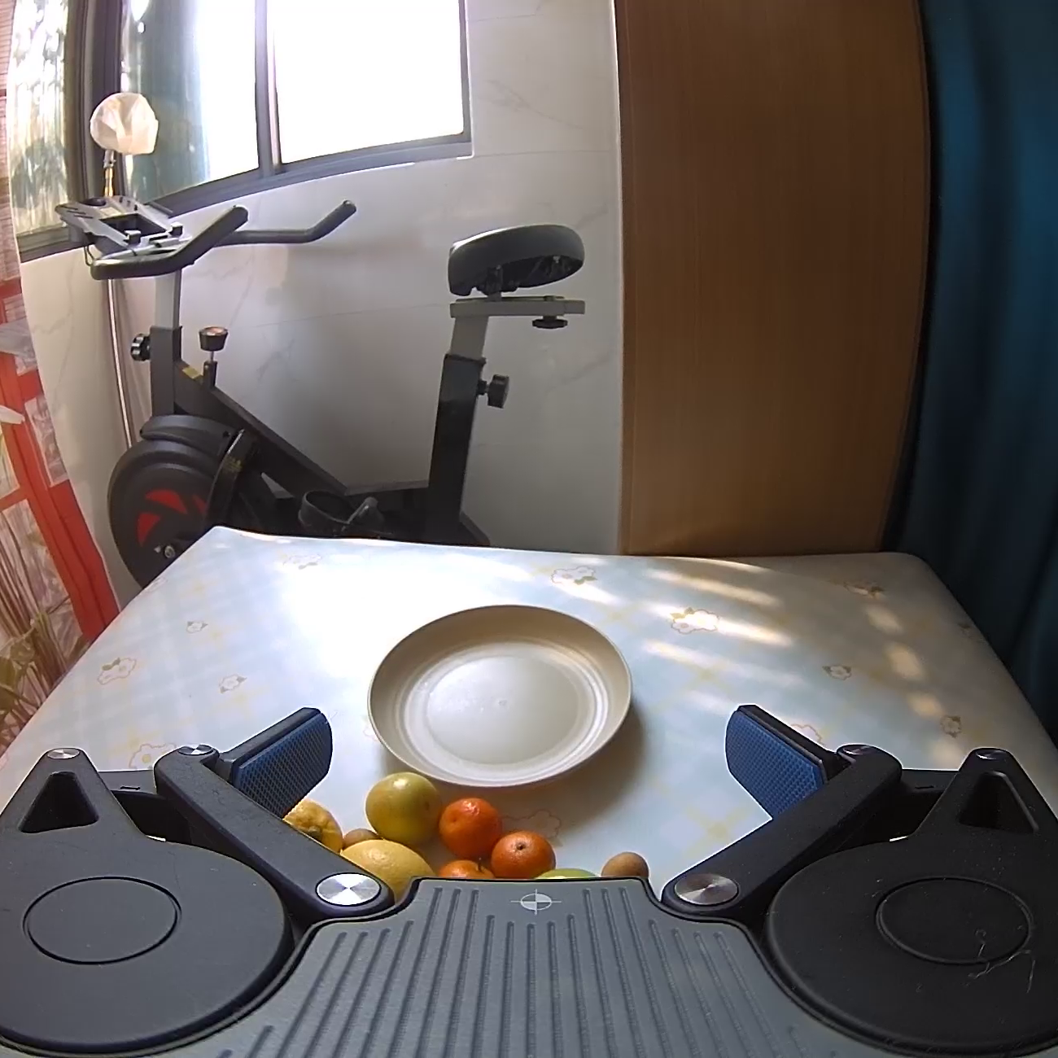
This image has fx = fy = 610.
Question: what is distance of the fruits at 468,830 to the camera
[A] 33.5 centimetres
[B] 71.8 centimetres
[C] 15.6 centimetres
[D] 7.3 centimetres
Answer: [A] 33.5 centimetres

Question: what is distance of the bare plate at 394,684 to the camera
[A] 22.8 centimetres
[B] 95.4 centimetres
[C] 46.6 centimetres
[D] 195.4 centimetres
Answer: [C] 46.6 centimetres

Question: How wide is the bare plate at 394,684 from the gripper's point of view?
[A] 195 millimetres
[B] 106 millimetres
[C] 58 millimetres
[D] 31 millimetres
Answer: [A] 195 millimetres

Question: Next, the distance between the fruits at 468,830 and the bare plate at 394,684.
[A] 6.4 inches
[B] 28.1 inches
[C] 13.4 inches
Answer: [A] 6.4 inches

